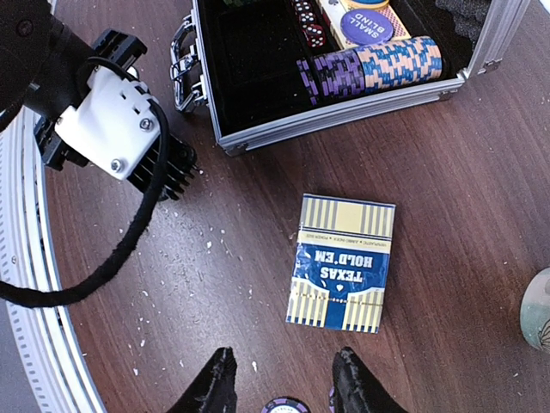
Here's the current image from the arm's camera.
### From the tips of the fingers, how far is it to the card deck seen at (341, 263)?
Roughly 108 millimeters

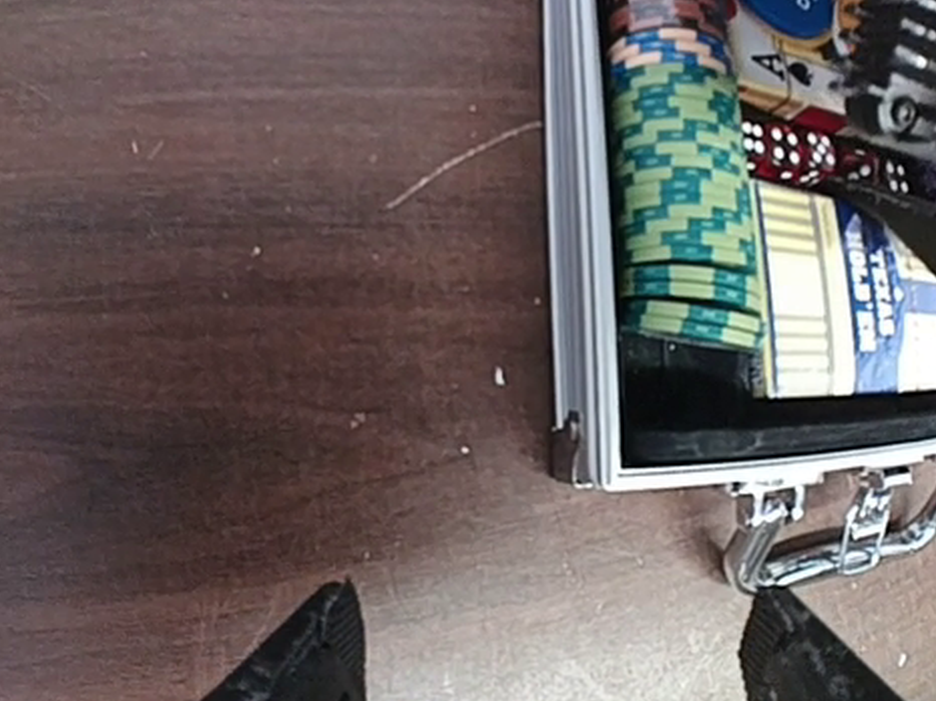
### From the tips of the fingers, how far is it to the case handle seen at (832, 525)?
Roughly 154 millimeters

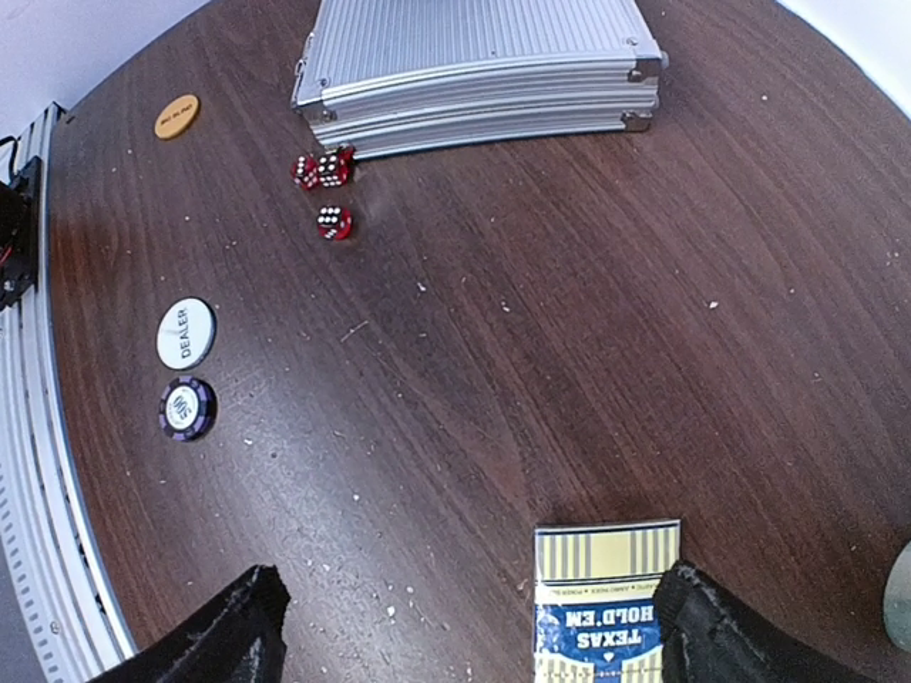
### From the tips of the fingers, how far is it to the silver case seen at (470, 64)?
Roughly 245 millimeters

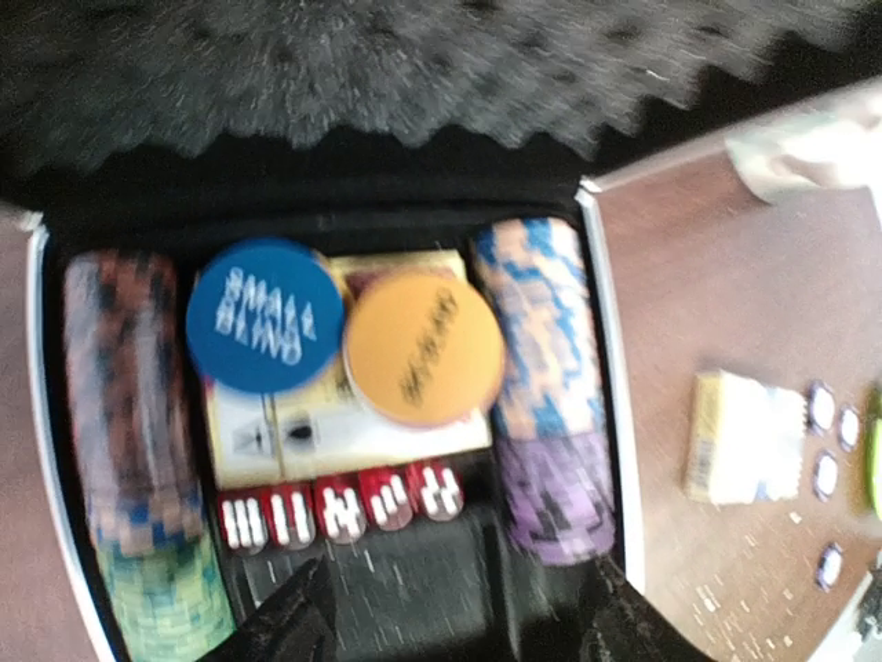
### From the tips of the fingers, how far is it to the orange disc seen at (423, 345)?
Roughly 70 millimeters

